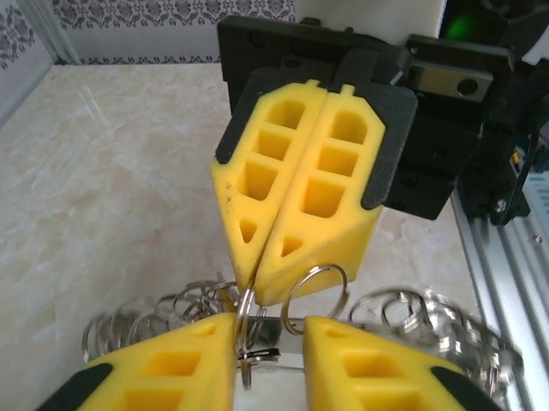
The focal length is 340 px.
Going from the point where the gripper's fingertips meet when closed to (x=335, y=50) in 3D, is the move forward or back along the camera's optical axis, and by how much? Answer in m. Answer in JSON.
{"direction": "forward", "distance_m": 0.019}

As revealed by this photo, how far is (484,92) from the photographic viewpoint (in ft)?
0.364

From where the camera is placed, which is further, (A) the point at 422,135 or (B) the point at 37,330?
(B) the point at 37,330

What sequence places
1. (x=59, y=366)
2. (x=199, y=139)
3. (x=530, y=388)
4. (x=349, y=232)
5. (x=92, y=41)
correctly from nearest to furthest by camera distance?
(x=349, y=232) < (x=530, y=388) < (x=59, y=366) < (x=199, y=139) < (x=92, y=41)

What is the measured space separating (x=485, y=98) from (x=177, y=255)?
34.9 cm

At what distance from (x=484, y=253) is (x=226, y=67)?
0.362 metres

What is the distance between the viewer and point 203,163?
1.586 ft

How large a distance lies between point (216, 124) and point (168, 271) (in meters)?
0.254

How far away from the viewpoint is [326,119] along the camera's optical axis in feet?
0.321

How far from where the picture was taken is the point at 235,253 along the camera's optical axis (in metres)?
0.088

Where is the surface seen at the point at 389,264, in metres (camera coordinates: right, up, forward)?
(0.132, -0.061, 0.369)

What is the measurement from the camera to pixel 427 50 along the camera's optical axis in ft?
0.371

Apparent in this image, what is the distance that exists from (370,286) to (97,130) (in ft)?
1.575

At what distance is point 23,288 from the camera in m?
0.385

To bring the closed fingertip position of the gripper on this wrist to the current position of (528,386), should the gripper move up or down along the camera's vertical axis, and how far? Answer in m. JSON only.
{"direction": "down", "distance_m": 0.121}

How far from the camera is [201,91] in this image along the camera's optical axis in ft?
1.940

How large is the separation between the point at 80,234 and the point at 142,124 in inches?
8.35

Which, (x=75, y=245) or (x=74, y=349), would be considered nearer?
(x=74, y=349)

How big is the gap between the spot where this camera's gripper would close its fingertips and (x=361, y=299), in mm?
270

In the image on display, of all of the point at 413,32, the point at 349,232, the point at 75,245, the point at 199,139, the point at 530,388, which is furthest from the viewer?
the point at 199,139

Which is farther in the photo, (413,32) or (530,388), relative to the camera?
(530,388)

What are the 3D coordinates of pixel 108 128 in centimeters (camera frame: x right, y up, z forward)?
(-26.2, 13.0, 54.8)

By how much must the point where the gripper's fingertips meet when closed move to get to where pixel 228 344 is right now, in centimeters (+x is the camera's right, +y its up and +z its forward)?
(-1.1, 0.1, -1.1)

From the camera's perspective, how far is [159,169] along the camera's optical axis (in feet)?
1.585

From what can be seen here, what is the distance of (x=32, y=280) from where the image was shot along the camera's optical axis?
390 mm

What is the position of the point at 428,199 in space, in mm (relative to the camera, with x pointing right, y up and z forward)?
(66, 4, 139)

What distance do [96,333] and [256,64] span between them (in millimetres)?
328
